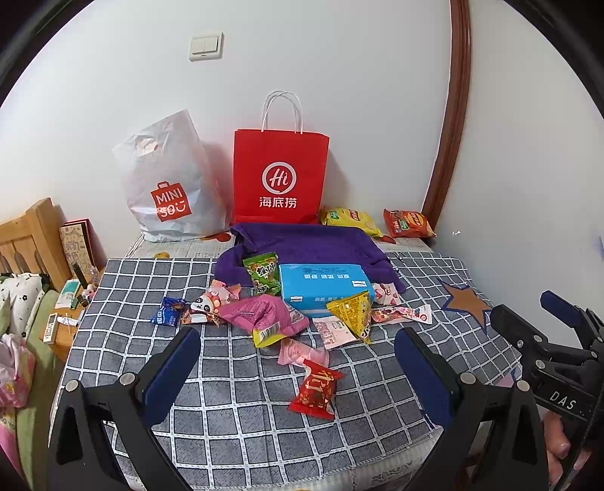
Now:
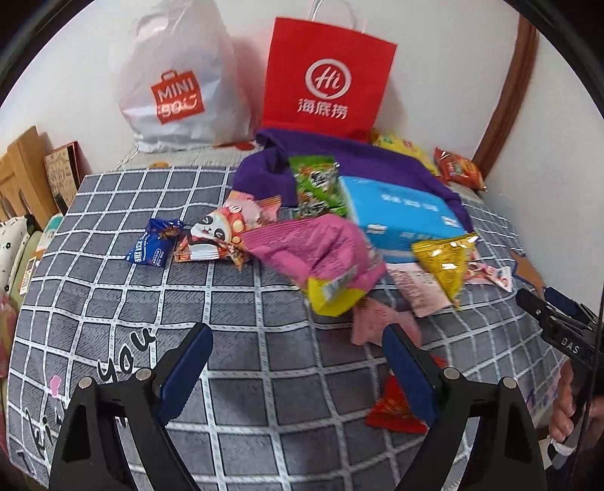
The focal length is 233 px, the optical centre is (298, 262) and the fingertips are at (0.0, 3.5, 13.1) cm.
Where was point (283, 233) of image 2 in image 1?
[239, 307]
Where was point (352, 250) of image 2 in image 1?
[274, 314]
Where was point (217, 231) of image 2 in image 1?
[205, 306]
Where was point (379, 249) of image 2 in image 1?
[301, 310]
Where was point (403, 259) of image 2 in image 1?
[324, 314]
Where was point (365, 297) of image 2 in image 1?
[288, 339]
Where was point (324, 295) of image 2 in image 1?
[259, 338]
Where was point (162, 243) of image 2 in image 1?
[173, 313]
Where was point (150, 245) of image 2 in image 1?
[166, 314]
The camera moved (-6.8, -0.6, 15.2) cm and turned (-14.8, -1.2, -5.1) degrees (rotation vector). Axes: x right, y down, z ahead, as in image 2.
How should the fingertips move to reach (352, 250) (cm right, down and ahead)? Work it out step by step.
In image 1: (274, 314)
Lens distortion: small
With the camera's turn undone = (274, 314) rotated by (14.8, 1.2, 5.1) degrees = (278, 251)
Disparity in x = 278 - 352 = -74 px
Pixels from centre = 278 - 298 = -20 px
Depth = (focal length * move right - pixels from centre * move ahead) / disparity = (233 * (-6.8) - (-20) * 15.2) / (-74) = (-1584.4 - (-304)) / (-74) = -1280.4 / (-74) = 17.3 cm
Right of the camera = (x - centre x) * depth / focal length = (352 - 298) * 17.3 / 233 = 4.0 cm
Down from the camera = (y - centre y) * depth / focal length = (250 - 262) * 17.3 / 233 = -0.9 cm
From the fingertips = (right, down, depth) - fingertips = (4.0, -0.9, 17.3) - (0.0, 3.5, 13.1) = (4.0, -4.4, 4.2) cm
Between the fingers? no
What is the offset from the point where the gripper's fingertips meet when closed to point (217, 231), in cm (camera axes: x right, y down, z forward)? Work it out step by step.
In image 1: (205, 306)
Lens distortion: small
With the camera's turn undone = (205, 306) rotated by (14.8, 1.2, 5.1) degrees = (211, 237)
Disparity in x = 211 - 217 = -6 px, too small to triangulate
Depth by eye ≈ 19.0 cm
Right of the camera ≈ -6.9 cm
Down from the camera ≈ -2.6 cm
From the fingertips = (right, down, depth) - fingertips = (-6.9, -2.6, 19.0) - (0.0, 3.5, 13.1) = (-6.9, -6.1, 5.9) cm
Between the fingers? no
